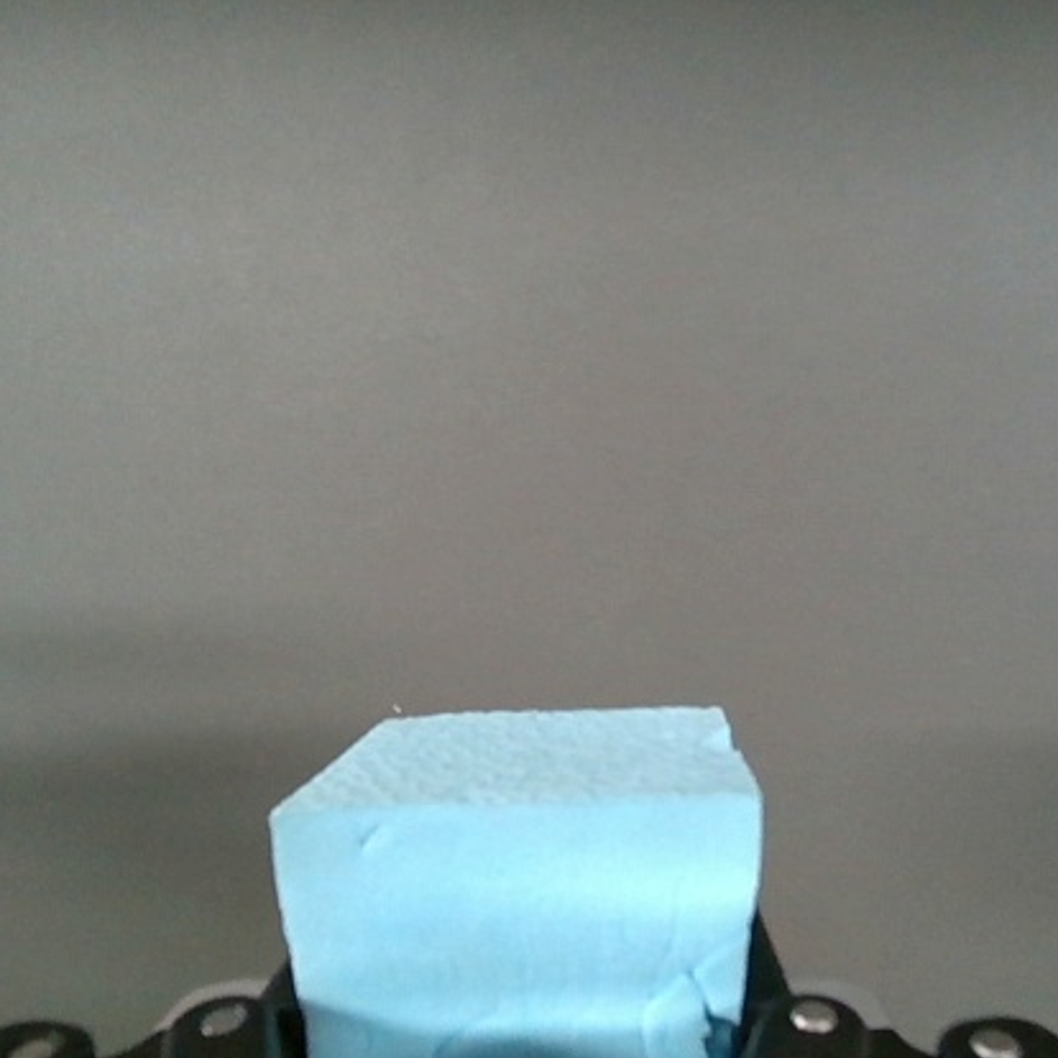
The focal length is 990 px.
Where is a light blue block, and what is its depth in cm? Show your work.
Location: (517, 895)
Edges: (292, 955), (744, 955)
Apparent size = 744 - 292 = 452 px
True size ≈ 5.9 cm
Distance = focal length × true size / apparent size = 990 × 5.9 / 452 = 12.9 cm
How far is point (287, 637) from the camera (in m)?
0.507
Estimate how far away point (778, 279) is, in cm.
45.1
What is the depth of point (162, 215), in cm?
48.3
